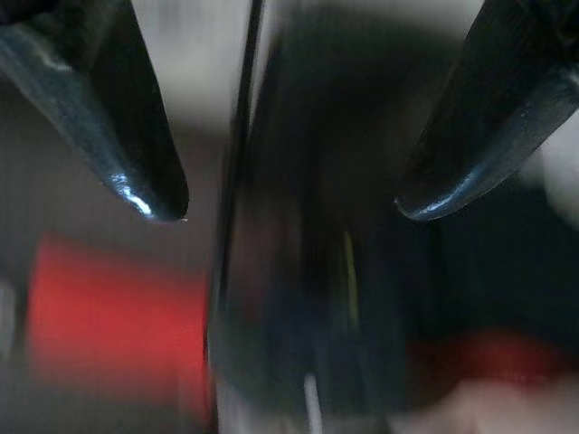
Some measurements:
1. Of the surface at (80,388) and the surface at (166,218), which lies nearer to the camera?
the surface at (166,218)
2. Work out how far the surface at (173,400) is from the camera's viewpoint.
85.8 cm
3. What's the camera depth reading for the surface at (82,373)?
80.3 cm
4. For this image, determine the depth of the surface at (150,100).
7.4 cm
